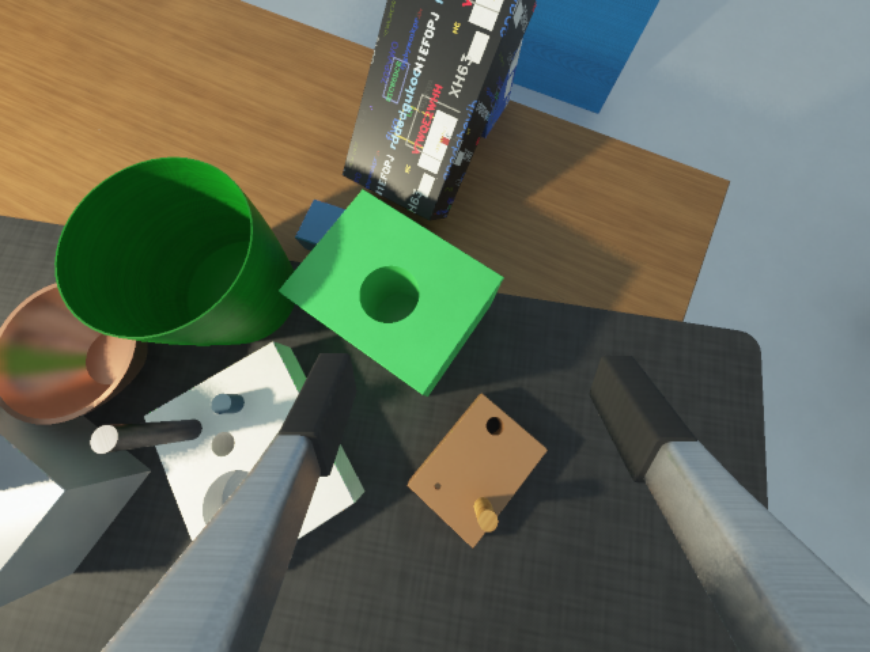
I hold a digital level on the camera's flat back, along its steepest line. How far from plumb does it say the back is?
roughly 77°
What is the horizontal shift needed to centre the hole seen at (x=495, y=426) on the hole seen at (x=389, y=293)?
roughly 4.1 inches
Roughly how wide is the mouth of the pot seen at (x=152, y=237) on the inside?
roughly 4.2 inches
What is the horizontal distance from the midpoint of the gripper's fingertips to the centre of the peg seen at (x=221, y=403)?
roughly 5.9 inches
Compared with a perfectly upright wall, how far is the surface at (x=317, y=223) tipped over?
roughly 90°
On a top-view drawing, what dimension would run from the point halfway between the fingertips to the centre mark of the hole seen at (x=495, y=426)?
roughly 1.4 inches
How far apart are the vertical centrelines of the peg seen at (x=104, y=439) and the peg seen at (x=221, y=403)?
roughly 1.2 inches
